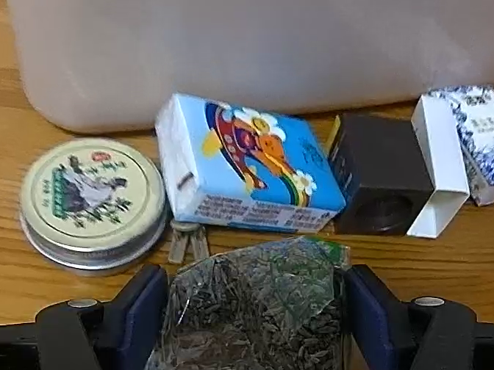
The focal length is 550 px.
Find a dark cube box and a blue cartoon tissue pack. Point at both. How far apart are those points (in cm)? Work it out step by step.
Dark cube box: at (374, 153), depth ≈ 21.5 cm
Blue cartoon tissue pack: at (240, 167), depth ≈ 19.1 cm
Gap across the image ≈ 5.3 cm
Depth gap = 21.5 − 19.1 = 2.4 cm
Distance = √(gap across the image² + depth gap²) = √(5.3² + 2.4²) = 5.8 cm
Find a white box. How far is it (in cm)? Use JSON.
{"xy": [435, 124], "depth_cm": 23.5}
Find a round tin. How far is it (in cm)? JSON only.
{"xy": [92, 197], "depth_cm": 18.8}
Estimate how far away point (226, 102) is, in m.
0.226
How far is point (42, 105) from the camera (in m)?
0.215
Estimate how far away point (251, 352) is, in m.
0.128
